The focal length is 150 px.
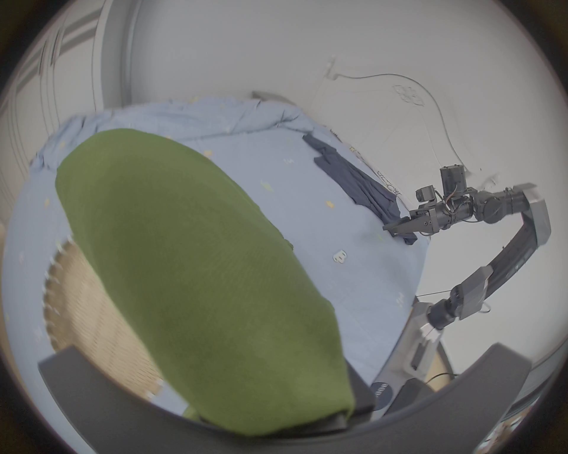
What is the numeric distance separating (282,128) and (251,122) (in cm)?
23.9

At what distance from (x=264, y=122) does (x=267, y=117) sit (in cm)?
4.7

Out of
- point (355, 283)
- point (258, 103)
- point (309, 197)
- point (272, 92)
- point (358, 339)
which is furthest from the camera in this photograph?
point (272, 92)

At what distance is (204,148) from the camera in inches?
18.33

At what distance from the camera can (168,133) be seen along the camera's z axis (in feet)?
1.38

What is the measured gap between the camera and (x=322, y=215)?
1.564 feet

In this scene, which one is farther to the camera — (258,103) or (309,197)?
(258,103)

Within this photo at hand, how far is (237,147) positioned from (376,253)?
635 millimetres

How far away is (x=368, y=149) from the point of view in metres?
0.92

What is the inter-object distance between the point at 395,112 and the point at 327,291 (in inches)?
43.51

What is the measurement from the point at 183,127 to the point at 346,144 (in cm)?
105.9

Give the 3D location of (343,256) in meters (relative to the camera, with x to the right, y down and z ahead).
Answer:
(0.165, 0.083, 0.409)

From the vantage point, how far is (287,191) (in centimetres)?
47.9

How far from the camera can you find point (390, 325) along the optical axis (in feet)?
1.07

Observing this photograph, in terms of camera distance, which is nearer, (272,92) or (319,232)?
(319,232)

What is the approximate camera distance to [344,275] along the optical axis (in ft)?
1.23

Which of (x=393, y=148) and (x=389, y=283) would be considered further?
(x=393, y=148)

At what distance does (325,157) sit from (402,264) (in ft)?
1.95

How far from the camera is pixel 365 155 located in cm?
95.8

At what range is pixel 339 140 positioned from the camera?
1.03 metres

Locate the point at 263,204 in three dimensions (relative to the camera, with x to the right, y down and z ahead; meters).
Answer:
(-0.056, -0.061, 0.412)

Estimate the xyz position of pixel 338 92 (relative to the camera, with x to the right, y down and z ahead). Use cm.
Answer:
(41.6, -104.2, 90.2)

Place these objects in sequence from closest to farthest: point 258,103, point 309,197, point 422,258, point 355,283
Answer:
point 355,283 → point 309,197 → point 422,258 → point 258,103
